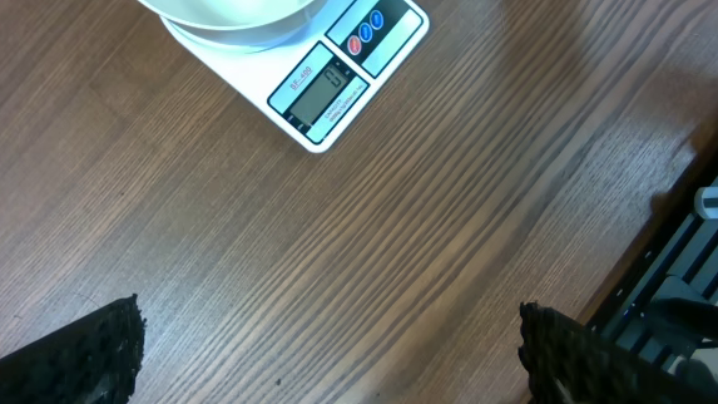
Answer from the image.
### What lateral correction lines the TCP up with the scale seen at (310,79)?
2.5 centimetres left

